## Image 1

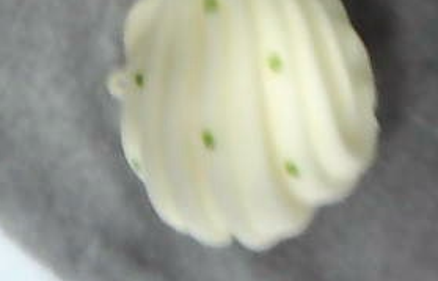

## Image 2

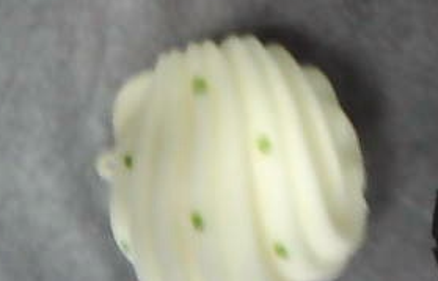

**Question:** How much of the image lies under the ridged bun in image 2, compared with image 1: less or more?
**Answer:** less

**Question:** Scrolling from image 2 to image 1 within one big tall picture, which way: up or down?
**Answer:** down

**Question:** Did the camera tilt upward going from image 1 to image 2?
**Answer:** yes

